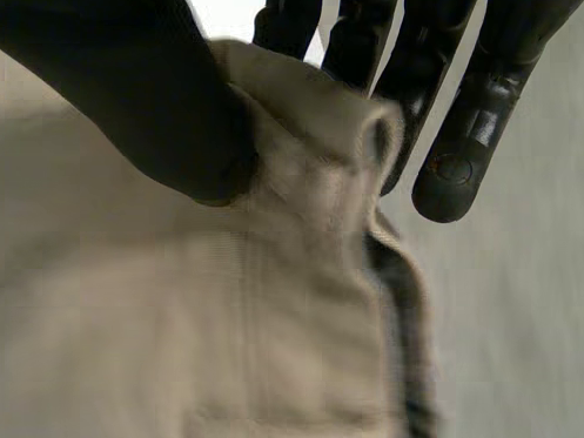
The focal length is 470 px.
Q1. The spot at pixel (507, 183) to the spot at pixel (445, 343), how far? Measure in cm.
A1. 23.7 centimeters

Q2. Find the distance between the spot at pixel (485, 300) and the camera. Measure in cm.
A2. 62.2 centimeters

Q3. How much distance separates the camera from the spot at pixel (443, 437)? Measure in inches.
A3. 25.7 inches

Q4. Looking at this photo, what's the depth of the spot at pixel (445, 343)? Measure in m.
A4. 0.650 meters

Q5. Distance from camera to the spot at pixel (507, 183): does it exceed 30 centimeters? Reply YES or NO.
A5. YES

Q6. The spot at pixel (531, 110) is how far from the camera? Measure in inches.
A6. 23.2 inches

